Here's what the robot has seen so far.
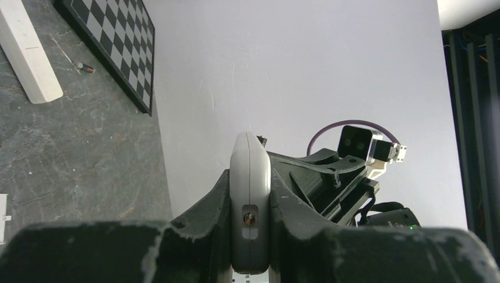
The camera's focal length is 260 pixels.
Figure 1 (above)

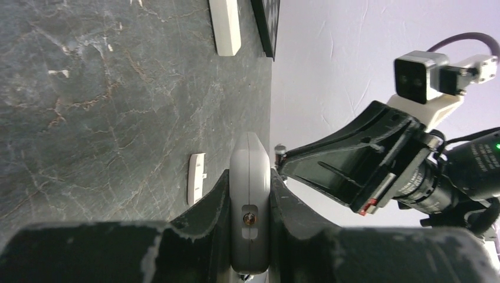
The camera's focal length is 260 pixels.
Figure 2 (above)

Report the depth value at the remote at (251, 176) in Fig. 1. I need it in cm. It's about 9.9 centimetres away.
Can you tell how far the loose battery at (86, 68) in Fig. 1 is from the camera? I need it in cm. 41.3 centimetres or so.
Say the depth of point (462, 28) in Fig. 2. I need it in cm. 63.4 centimetres, roughly.
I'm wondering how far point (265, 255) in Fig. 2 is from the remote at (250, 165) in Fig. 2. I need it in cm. approx 3.5 centimetres
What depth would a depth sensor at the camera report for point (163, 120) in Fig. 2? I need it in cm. I'd say 18.9 centimetres.
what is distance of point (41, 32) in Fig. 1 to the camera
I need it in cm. It's 33.6 centimetres away.
